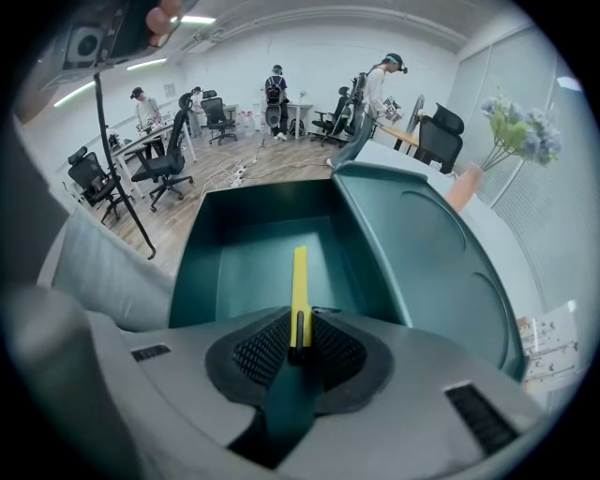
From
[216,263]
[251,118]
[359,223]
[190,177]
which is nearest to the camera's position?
[359,223]

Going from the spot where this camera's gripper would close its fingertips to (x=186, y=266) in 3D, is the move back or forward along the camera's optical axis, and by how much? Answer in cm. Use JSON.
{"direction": "back", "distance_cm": 2.4}

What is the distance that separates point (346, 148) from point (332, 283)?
7.176 feet

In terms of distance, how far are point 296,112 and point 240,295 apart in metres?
3.780

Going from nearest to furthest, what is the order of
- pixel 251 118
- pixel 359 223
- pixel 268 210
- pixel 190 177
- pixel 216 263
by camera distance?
pixel 359 223 < pixel 216 263 < pixel 268 210 < pixel 190 177 < pixel 251 118

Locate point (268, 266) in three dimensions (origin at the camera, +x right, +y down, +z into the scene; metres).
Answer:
(-0.032, 0.031, 0.141)

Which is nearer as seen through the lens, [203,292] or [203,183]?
[203,292]

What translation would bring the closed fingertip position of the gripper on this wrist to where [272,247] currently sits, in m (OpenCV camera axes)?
(-0.024, -0.041, 0.048)

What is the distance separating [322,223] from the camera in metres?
0.178

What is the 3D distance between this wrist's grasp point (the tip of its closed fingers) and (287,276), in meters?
0.033

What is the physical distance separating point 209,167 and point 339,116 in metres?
2.559

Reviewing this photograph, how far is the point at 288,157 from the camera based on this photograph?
7.261ft

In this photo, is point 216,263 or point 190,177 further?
point 190,177

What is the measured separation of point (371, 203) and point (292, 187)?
0.079m

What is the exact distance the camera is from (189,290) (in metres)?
0.082

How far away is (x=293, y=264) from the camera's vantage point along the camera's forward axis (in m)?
0.135

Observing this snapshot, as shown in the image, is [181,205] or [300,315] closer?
[300,315]

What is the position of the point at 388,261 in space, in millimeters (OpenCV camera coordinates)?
(56, 15, 80)

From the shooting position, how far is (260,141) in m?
2.731

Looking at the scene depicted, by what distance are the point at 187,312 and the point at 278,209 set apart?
0.434ft

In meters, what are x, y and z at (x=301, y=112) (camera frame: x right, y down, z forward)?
(0.039, -2.901, 2.682)

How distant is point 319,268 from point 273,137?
3737 mm

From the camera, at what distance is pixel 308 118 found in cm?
285.2

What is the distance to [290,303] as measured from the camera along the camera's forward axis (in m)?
0.120

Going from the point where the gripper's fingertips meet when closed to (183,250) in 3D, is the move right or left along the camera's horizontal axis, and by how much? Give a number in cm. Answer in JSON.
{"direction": "left", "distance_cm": 7.5}

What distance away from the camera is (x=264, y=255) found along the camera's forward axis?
0.486ft

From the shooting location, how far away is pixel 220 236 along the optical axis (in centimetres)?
15.2
